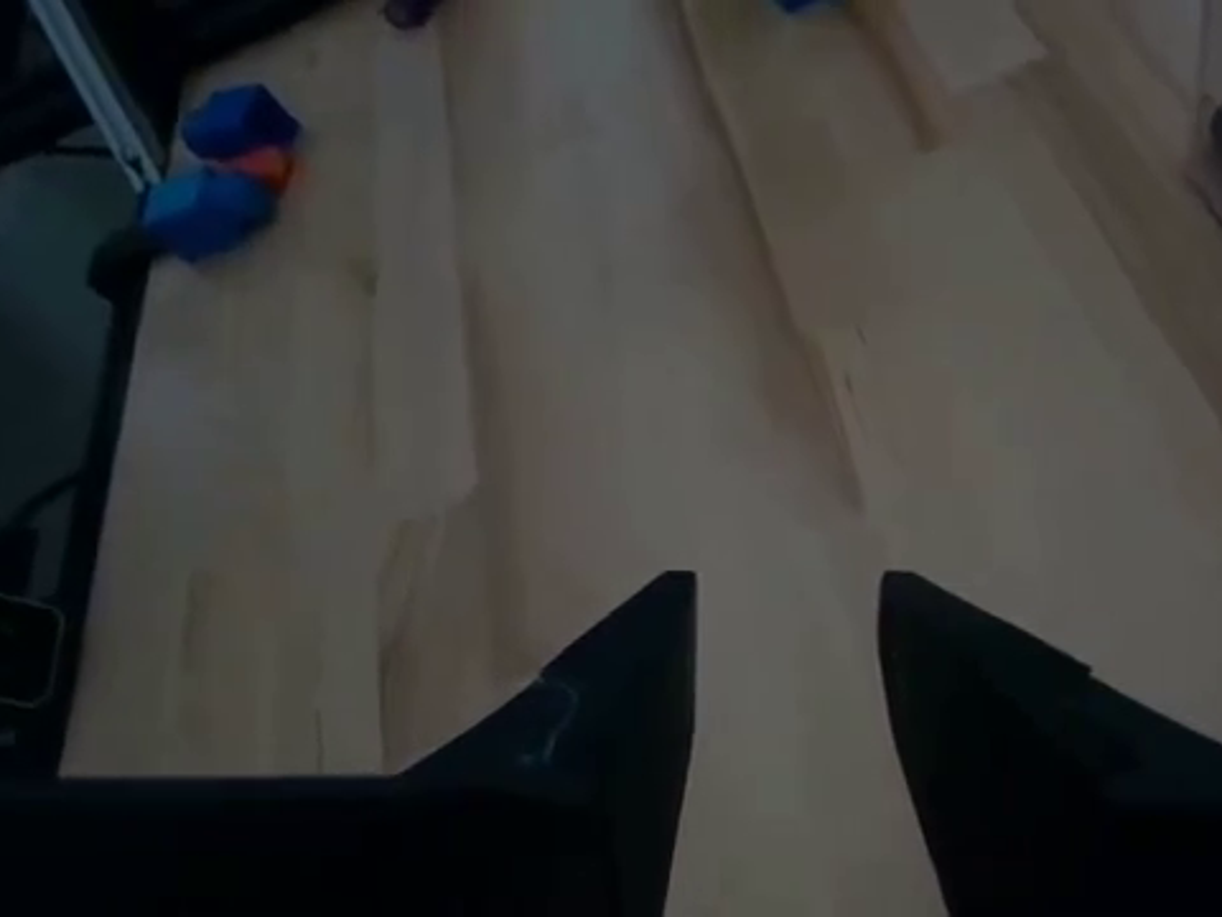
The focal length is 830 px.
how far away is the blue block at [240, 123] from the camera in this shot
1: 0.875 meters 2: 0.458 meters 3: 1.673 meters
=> 2: 0.458 meters
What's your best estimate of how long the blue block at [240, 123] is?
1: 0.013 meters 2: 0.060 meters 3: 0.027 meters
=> 2: 0.060 meters
